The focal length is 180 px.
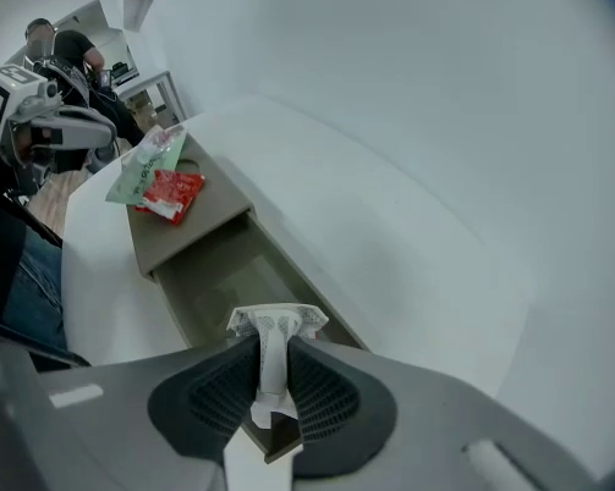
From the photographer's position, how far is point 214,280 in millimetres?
187

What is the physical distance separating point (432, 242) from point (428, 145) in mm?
144

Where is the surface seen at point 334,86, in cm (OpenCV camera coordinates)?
(6.1, -30.1, 29.0)

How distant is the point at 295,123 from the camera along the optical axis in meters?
0.36

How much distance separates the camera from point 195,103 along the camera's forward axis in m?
0.96

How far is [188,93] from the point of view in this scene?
36.78 inches

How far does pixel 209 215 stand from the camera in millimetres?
152

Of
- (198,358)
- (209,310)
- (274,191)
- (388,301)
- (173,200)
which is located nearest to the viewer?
(198,358)

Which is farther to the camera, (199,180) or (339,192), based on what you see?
(339,192)

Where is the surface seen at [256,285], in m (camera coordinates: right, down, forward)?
(-0.055, 0.043, 0.192)

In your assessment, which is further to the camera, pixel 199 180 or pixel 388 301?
pixel 388 301

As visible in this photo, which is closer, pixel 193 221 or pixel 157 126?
pixel 193 221

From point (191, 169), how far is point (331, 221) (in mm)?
188

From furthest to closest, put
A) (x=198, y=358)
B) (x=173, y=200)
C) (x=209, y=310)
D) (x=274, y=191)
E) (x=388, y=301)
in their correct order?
(x=274, y=191) > (x=388, y=301) > (x=209, y=310) > (x=173, y=200) > (x=198, y=358)

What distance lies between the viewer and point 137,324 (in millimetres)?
162

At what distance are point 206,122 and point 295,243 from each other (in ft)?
1.31

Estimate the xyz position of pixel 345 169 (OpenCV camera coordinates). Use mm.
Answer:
(65, -127, 297)

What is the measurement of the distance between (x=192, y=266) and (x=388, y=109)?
0.37 metres

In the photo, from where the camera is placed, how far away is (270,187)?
0.864 feet

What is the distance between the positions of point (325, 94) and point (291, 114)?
0.10 metres

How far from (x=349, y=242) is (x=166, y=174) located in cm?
22.5

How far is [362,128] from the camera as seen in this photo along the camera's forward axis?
311mm

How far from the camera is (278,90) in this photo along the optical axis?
0.40m
